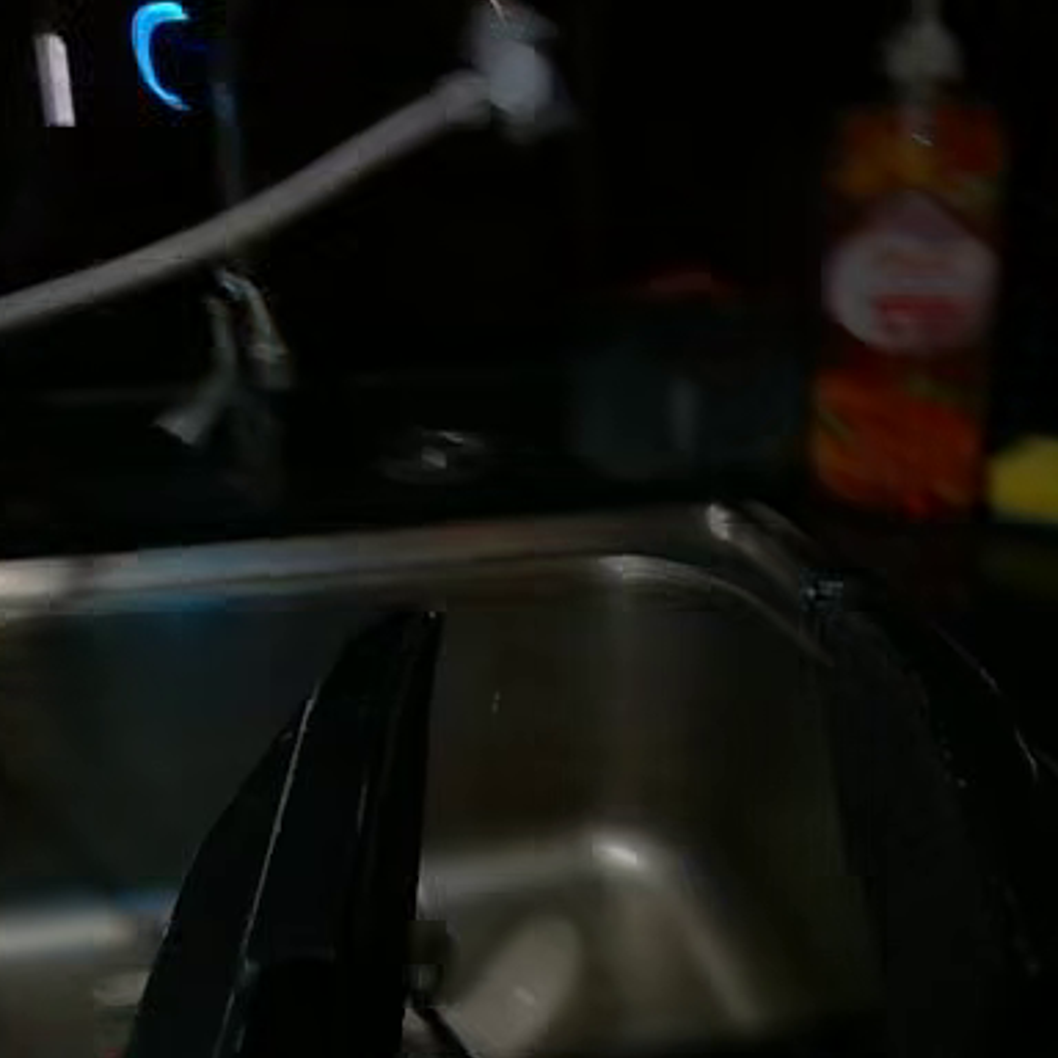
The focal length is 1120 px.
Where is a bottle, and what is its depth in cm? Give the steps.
Position in the image: (910, 265)
Opposite edges: (832, 221), (997, 234)
Size in pixels = √((997 − 832)² + (234 − 221)²) = 166 px
True size ≈ 8.1 cm
Distance = focal length × true size ÷ size in pixels = 1120 × 8.1 ÷ 166 = 54.7 cm
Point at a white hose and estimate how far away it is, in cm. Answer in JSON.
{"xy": [458, 100], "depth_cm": 52.0}
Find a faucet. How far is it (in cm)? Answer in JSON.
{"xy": [249, 370], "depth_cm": 59.7}
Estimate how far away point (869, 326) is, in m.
0.587
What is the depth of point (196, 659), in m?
0.607
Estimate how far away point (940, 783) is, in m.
0.079
